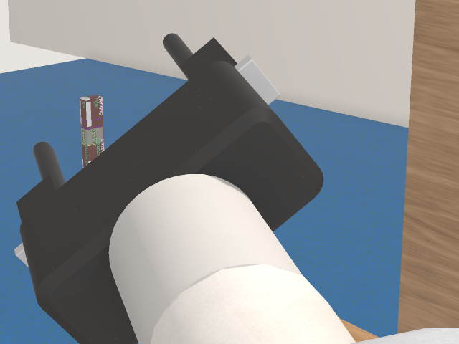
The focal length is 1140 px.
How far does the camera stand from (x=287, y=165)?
387 mm

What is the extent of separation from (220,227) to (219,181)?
0.123 ft

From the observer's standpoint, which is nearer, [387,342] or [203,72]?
[387,342]

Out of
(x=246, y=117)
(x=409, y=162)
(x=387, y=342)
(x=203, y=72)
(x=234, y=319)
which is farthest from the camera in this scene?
(x=409, y=162)

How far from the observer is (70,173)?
3482mm

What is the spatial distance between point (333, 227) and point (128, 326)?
268.6 cm

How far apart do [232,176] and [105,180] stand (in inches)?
2.02

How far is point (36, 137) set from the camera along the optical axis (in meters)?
3.82

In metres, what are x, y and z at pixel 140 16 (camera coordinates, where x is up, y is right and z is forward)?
(0.634, -0.363, 4.638)

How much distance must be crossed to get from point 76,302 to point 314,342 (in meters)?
0.13

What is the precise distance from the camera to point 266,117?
37.9cm

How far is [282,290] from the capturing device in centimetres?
30.3

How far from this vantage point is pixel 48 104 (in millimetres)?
4208

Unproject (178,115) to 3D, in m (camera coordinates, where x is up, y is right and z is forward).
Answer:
(0.020, -0.018, 0.408)

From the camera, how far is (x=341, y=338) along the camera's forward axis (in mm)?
290

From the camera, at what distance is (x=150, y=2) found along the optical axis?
4580 millimetres

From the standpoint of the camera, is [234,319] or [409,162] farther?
[409,162]

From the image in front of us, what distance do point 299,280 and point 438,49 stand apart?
0.60 meters

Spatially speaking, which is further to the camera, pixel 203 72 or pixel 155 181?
pixel 203 72

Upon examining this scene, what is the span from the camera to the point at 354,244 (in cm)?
294.8

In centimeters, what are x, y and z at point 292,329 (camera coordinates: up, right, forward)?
(-3.9, 1.6, 28.5)

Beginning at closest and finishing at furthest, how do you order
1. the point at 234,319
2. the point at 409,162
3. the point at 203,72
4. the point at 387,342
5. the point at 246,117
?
1. the point at 387,342
2. the point at 234,319
3. the point at 246,117
4. the point at 203,72
5. the point at 409,162

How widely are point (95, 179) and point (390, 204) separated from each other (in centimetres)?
286.0
